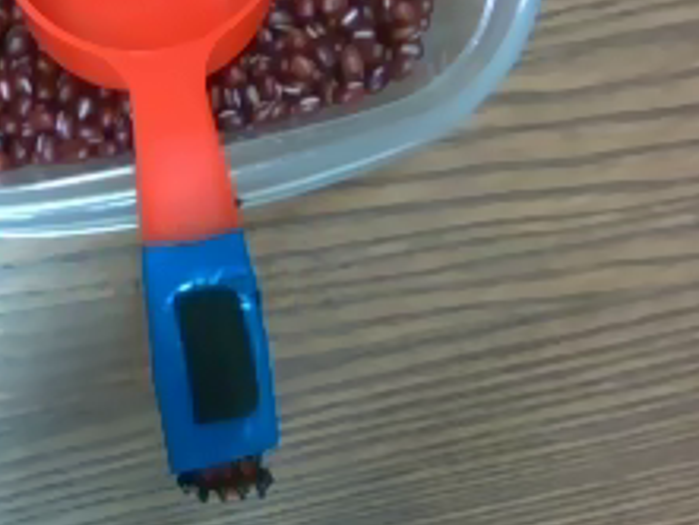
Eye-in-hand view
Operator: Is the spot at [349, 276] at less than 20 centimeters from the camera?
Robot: no
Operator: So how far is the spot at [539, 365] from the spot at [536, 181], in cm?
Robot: 5.4 centimeters
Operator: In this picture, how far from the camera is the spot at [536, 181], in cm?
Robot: 31.2 centimeters
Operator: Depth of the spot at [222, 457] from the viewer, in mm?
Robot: 199 millimeters
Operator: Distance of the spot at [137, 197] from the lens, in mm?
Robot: 210 millimeters
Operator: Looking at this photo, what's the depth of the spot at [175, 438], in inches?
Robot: 7.8 inches
